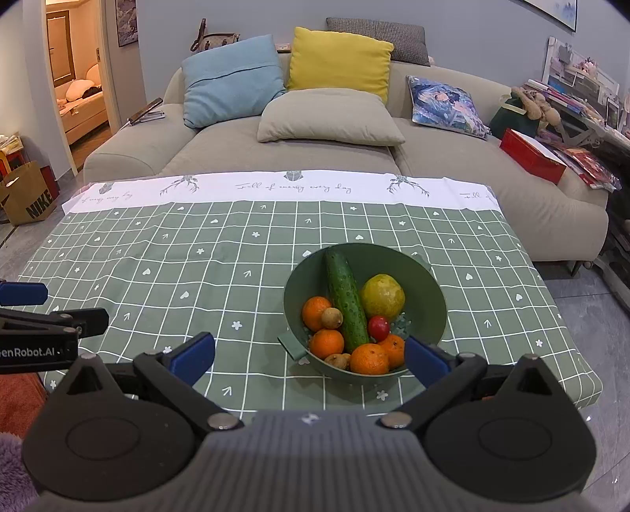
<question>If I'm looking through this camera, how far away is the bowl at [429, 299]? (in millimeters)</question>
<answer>Approximately 365 mm.</answer>
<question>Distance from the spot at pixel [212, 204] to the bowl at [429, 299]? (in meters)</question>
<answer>Approximately 0.489 m.</answer>
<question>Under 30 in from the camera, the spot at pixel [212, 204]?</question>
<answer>Yes.</answer>
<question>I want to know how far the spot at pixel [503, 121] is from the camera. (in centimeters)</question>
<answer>Approximately 100.6 cm.</answer>
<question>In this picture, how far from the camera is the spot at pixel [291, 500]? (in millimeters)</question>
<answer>Approximately 35 mm.</answer>
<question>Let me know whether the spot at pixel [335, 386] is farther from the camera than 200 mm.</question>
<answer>Yes.</answer>
